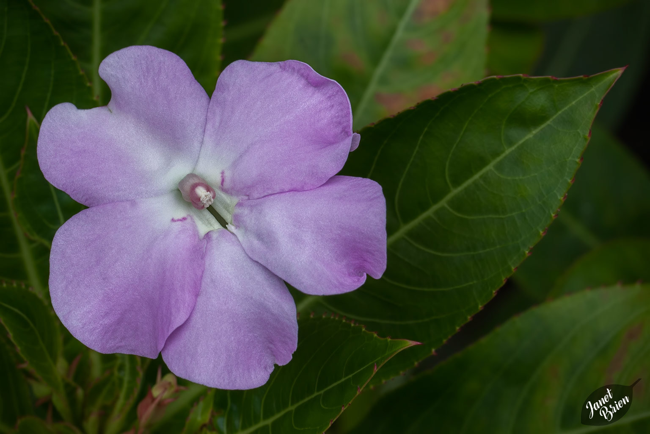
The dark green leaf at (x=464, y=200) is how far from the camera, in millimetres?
175 millimetres.

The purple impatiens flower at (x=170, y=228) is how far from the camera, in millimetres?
156 millimetres.

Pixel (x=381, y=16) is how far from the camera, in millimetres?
205 millimetres.

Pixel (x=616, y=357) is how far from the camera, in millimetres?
209 millimetres.

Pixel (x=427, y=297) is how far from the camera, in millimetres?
181 millimetres.

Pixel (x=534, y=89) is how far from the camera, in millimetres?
165 millimetres.

